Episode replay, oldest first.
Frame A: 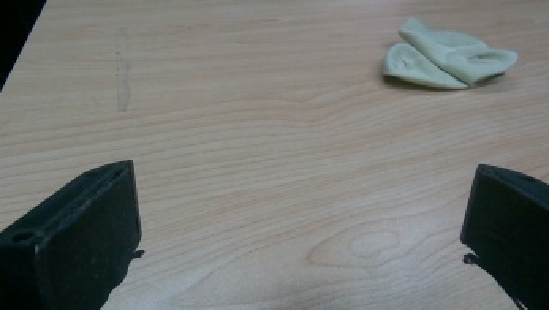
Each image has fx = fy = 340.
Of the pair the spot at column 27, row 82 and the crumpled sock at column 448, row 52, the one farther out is the crumpled sock at column 448, row 52.
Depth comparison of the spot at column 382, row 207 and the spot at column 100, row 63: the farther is the spot at column 100, row 63.
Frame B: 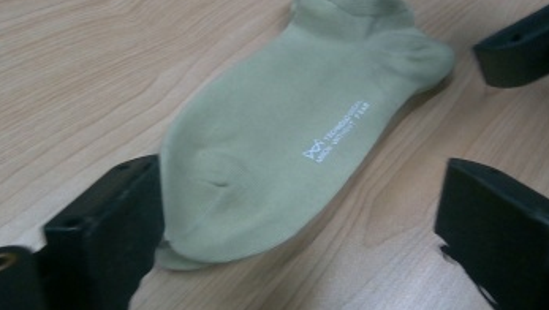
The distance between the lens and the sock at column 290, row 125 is 0.174 m.
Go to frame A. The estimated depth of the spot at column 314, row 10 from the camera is 0.399 m.
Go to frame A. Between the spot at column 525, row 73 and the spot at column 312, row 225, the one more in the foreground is the spot at column 312, row 225.
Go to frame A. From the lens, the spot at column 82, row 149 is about 0.194 m away.
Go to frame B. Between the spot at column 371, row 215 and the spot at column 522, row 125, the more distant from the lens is the spot at column 522, row 125.
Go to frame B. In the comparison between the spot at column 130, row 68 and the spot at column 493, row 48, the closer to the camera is the spot at column 493, row 48.
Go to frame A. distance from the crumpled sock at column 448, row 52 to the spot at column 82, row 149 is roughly 0.286 m
